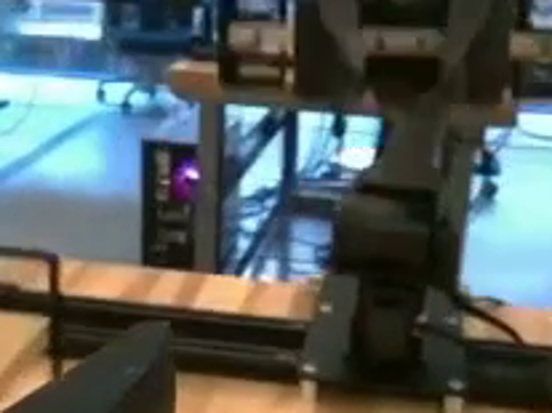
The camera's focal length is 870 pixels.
Give the range difference of the point at (374, 214) relative to the point at (20, 363).
22.1 centimeters.
Does the point at (148, 230) appear closer to the camera than the point at (529, 193) in this picture? Write 1 for yes and 0 for no.
1
Work out how far the point at (337, 246) is from the point at (374, 214).
4.0 centimeters.
The point at (388, 217) or the point at (252, 198): which one is nearer the camera?
The point at (388, 217).
What's the camera's distance to the point at (337, 246)?
63.1 centimeters.
